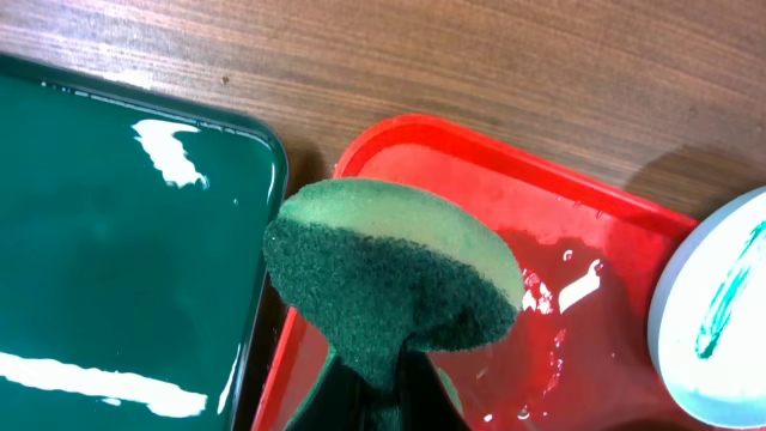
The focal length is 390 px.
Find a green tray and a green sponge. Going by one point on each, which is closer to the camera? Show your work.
Green tray: pixel (145, 174), depth: about 20.5 cm
Green sponge: pixel (391, 268), depth: about 7.3 cm
Comparison: 7.3 < 20.5
Closer: green sponge
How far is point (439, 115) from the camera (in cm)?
22.9
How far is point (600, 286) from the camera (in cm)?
26.2
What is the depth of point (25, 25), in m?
0.189
